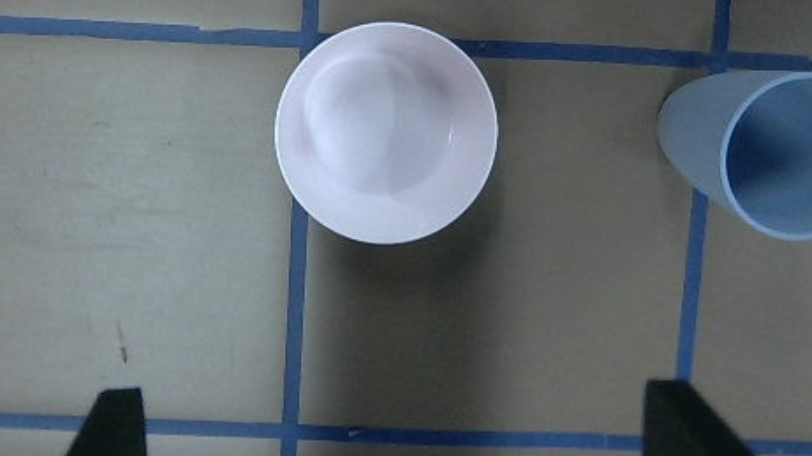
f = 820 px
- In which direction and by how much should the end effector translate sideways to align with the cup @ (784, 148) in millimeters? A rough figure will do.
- right: 234 mm
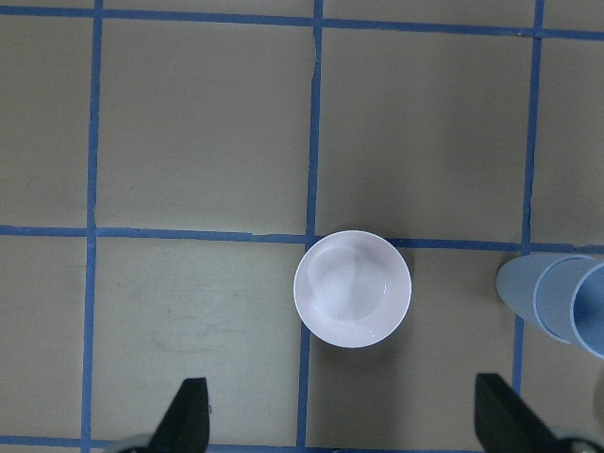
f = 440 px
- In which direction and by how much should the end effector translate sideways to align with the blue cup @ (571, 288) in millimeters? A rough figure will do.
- right: 196 mm
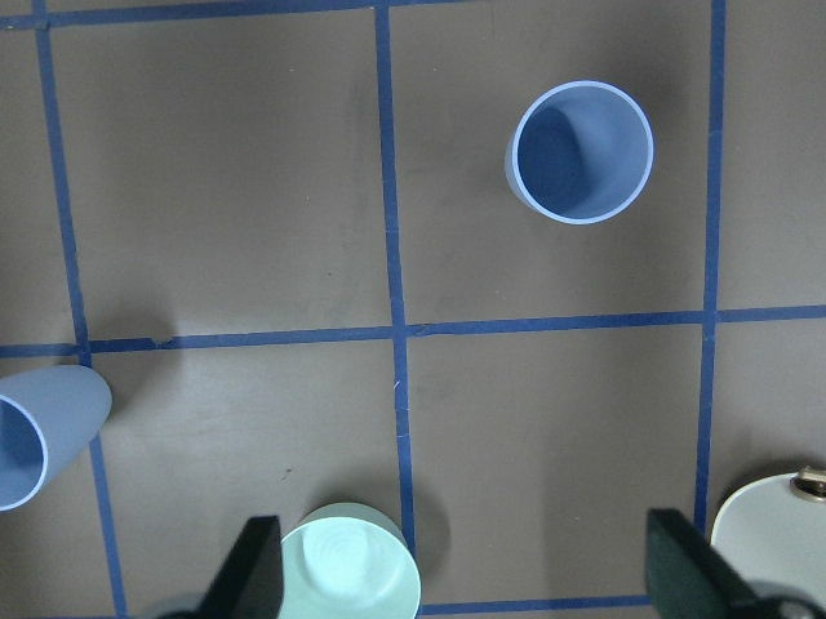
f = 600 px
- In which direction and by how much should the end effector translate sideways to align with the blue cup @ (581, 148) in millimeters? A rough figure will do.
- right: 102 mm
